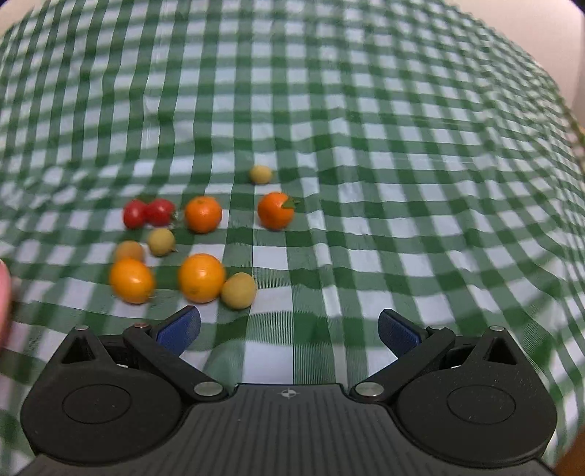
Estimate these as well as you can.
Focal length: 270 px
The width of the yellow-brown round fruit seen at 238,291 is 1 inch.
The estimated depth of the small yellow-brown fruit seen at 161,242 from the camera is 9 inches.
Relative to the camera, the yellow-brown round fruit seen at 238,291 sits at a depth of 8 inches.
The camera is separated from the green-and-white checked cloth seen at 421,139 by 15 inches.
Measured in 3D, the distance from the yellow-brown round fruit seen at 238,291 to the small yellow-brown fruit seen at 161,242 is 4 inches.
